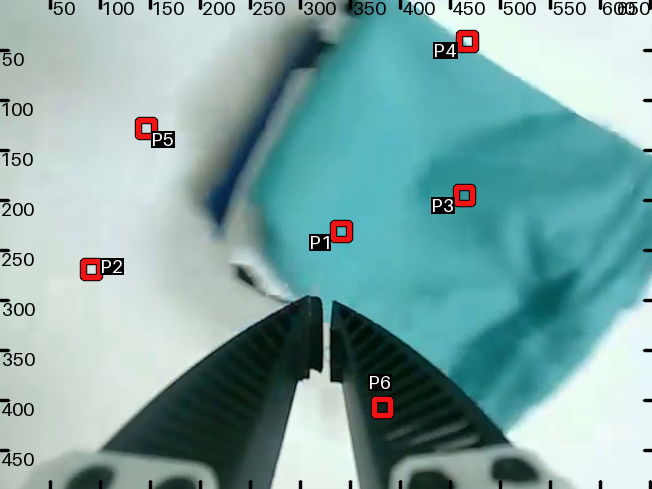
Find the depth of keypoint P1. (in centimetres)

22.3

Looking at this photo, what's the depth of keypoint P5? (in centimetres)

25.7

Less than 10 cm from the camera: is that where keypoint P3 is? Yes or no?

No.

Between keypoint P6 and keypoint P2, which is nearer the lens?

keypoint P6

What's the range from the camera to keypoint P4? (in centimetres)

28.2

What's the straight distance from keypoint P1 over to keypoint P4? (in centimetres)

14.1

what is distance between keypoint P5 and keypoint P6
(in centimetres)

20.9

